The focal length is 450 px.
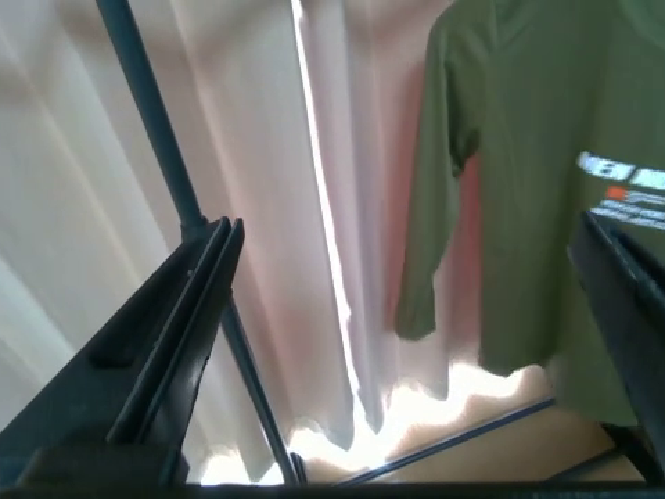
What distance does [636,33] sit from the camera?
350 millimetres

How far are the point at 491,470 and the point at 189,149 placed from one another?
93.0 centimetres

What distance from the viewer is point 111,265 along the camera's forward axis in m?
0.64

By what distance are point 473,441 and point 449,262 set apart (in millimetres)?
503

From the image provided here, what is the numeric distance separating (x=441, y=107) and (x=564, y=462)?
900 millimetres

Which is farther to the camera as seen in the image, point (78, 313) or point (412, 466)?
point (412, 466)

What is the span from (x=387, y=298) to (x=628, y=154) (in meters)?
0.51

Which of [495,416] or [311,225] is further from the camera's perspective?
[495,416]

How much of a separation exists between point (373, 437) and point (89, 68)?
0.95 m

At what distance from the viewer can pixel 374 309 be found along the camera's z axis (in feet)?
2.75

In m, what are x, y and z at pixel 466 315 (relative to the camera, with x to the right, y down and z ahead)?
(0.281, 0.138, 0.931)

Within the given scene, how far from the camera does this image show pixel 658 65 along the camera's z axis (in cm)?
34.9

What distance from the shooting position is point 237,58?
520 millimetres

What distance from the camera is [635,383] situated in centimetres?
11.9

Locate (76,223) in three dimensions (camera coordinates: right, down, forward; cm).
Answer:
(-31.7, -3.2, 58.9)

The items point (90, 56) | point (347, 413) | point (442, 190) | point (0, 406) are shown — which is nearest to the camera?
point (90, 56)

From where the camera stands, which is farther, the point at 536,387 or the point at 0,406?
the point at 536,387

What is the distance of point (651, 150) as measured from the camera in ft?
1.25

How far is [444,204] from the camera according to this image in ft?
1.98

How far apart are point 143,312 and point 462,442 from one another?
3.597ft

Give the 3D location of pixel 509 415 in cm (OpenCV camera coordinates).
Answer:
(43.7, 41.0, 108.3)

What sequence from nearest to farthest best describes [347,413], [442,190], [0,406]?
[442,190], [0,406], [347,413]

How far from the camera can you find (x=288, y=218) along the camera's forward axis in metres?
0.66
